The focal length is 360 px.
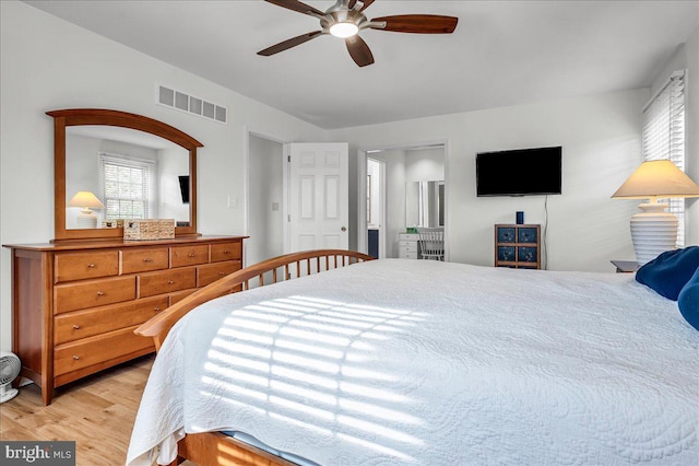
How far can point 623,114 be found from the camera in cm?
385

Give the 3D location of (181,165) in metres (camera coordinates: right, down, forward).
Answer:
(-1.54, -0.62, 3.29)

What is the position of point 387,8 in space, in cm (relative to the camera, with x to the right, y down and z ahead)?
(25, -148, 237)

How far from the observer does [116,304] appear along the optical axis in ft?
7.68

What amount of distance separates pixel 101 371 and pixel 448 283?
244 cm

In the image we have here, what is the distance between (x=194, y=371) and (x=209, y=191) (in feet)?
9.02

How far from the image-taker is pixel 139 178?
9.71 ft

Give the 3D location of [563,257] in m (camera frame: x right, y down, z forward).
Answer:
(2.46, 0.28, 4.14)

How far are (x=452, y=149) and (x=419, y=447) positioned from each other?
436cm

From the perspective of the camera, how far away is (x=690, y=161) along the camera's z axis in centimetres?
271

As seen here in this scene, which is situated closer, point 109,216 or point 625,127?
point 109,216

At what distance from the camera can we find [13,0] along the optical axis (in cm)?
224

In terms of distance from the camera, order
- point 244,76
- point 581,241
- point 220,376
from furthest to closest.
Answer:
1. point 581,241
2. point 244,76
3. point 220,376

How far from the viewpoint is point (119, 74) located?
2.81 meters

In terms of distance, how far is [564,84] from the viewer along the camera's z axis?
366 centimetres

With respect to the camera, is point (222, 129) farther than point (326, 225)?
No

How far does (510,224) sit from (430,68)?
6.83ft

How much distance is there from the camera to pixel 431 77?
3.45 m

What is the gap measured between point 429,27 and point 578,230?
3.13 m

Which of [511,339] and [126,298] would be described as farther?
[126,298]

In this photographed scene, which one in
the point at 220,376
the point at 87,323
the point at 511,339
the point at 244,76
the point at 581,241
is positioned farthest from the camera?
the point at 581,241

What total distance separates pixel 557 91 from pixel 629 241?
178 cm

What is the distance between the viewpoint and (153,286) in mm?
2553
